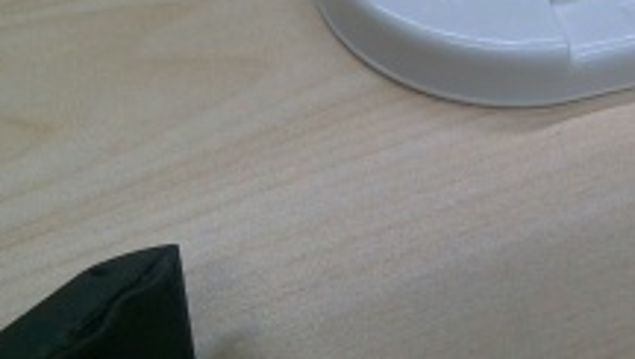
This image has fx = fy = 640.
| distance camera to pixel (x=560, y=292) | 9.8 centimetres |
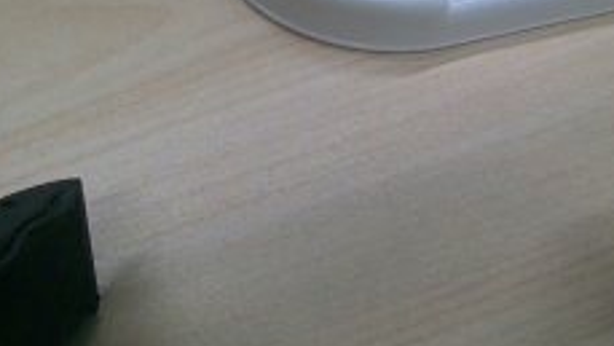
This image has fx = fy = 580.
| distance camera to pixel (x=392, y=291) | 9.8 centimetres |
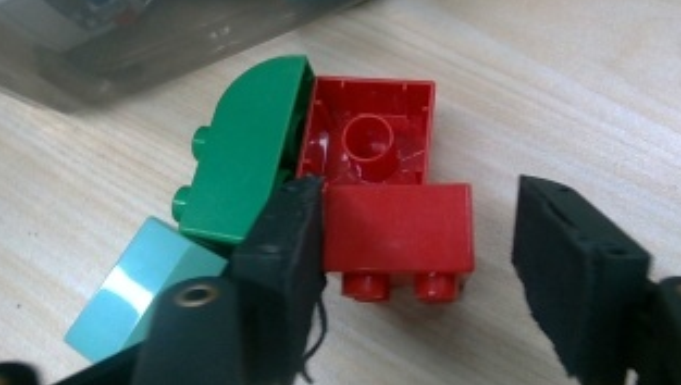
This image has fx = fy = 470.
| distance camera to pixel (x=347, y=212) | 8.9 centimetres |
